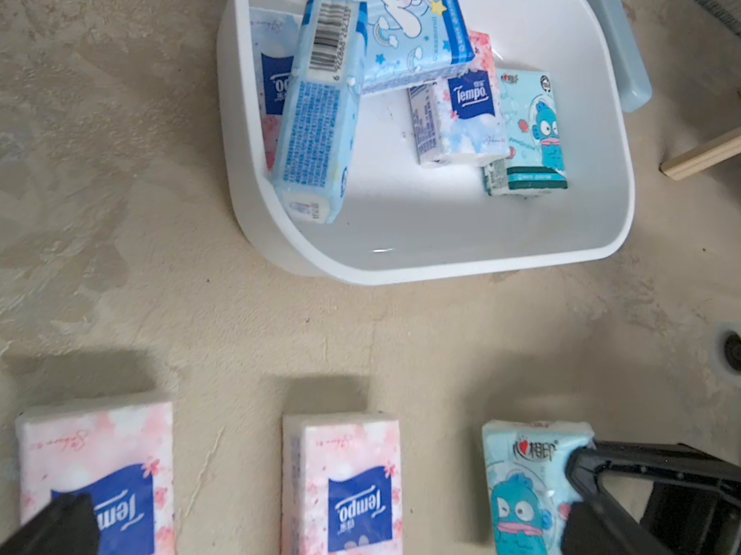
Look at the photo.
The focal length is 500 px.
How far must I translate sideways so my jaws align with the Tempo packet at (463, 114) in centimetres? Just the number. Count right as positive.
+7.4

Figure out whether the white storage box at (423, 236) lies left or right of the hand.
right

Determine the displacement, expressed in the gripper frame, that brings the fingertips to the pink packet at (274, 66). In centimetres, please. Just the number. Use signs: + is right and up and forward.
(-2.7, +5.0, +17.3)

Tell me the sideways distance I'd have to cover to line up with the light blue rabbit packet at (404, 25). In centimetres, please. Just the number. Positive means right.
+3.6

L/R offset to the teal cartoon packet at (534, 136) from the tips in centimetres? Just the number. Use signs: + is right.
+12.4

Give me the side offset to the light blue barcode packet at (315, 114), measured from the fingertips. In centimetres, please. Just the number. Count right as positive.
-0.7

by how far is the light blue barcode packet at (315, 114) above or below the gripper axis in the wrist cam image
In centimetres, please. Just the number. Count up as positive.
+4.3

How far past the fingertips, in the pointing direction, is the Tempo packet at (463, 114) in centimetres? Just the number.
22.2

